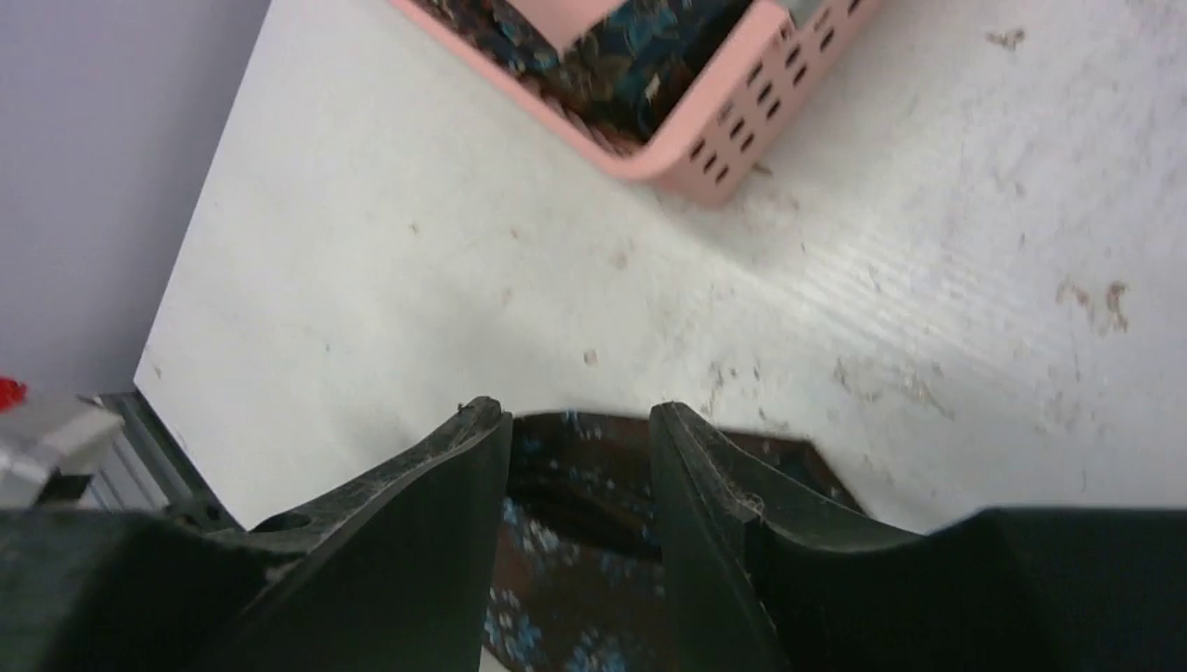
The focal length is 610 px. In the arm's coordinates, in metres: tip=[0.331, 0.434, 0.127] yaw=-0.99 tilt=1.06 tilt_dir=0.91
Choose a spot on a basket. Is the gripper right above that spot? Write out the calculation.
Basket: pixel (706, 115)
Going straight down, the gripper lands at: (722, 403)
Error right in the image ≈ 0.024 m (as if seen from straight overhead; perspective puts the point's pixel left of the landing spot)
Error up in the image ≈ 0.082 m
Image right, in the arm's axes = (cos(yaw), sin(yaw)) = (cos(-0.99), sin(-0.99)) = (0.549, -0.836)
Image up, in the arm's axes = (-sin(yaw), cos(yaw)) = (0.836, 0.549)
Move = error right × image right + error up × image up = 0.024 × (0.549, -0.836) + 0.082 × (0.836, 0.549) = (0.082, 0.025) m
New position = tip + move = (0.331, 0.434) + (0.082, 0.025) = (0.413, 0.459) m
Length of the move = √(0.082² + 0.025²) = 0.086 m
Lined up (within 0.02 m)? 0.086 ≥ 0.02, so no
